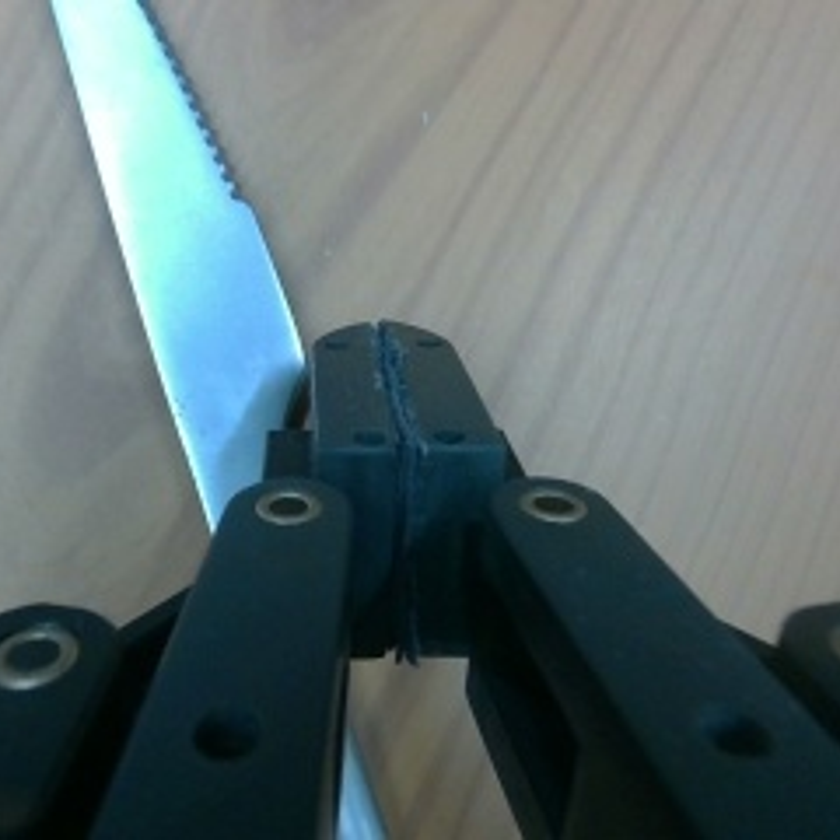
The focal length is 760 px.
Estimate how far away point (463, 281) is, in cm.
11.6
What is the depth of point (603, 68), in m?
0.120
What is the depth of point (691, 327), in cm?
11.6
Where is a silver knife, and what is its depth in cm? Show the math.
Pixel: (211, 299)
Edge pixels: (127, 265), (254, 224)
Size in the image = √((254 - 127)² + (265 - 224)²) = 133 px
Physical size ≈ 2.0 cm
Depth = focal length · physical size / size in the image = 760 · 2.0 / 133 = 11.4 cm
